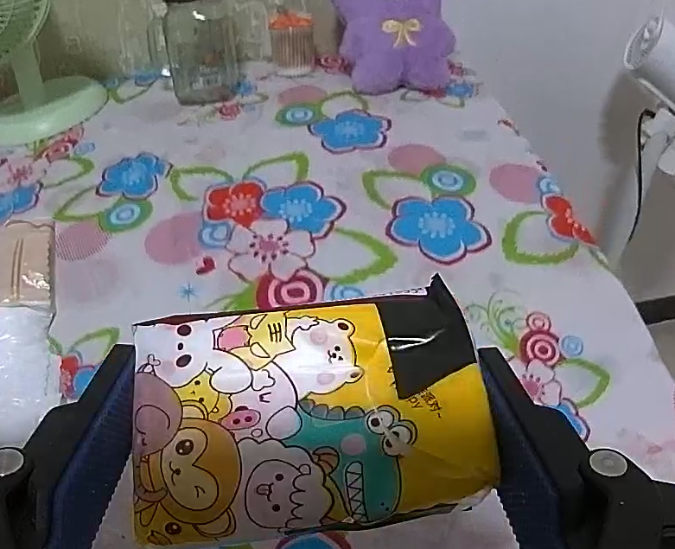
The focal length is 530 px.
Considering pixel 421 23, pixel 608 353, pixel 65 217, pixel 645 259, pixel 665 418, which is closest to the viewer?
pixel 665 418

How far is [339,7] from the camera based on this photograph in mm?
589

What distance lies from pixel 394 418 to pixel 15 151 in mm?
610

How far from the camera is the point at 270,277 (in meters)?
0.37

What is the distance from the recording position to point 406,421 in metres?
0.10

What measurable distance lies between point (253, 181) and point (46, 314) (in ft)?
1.12

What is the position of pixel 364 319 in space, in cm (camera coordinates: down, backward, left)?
(1.0, -11.3, -0.6)

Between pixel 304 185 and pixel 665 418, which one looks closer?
pixel 665 418

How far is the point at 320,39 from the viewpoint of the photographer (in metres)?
0.69

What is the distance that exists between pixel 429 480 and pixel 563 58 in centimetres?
80.6

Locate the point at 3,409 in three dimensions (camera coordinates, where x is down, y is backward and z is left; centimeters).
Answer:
(3.6, -11.1, 8.2)

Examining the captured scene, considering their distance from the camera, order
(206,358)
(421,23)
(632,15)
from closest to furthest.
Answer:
(206,358), (421,23), (632,15)

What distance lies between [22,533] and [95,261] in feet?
1.18

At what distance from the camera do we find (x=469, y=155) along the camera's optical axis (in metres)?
0.48

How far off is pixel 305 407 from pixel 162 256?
12.53 inches

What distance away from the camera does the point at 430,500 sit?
91mm

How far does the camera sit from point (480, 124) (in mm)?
529

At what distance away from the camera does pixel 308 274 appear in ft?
1.22

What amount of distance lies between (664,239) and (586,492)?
3.868 ft

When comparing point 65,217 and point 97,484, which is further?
point 65,217

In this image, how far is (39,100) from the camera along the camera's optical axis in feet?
1.90

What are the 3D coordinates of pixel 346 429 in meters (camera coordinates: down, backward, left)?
(0.029, -0.097, -0.002)

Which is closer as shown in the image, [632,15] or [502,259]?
[502,259]
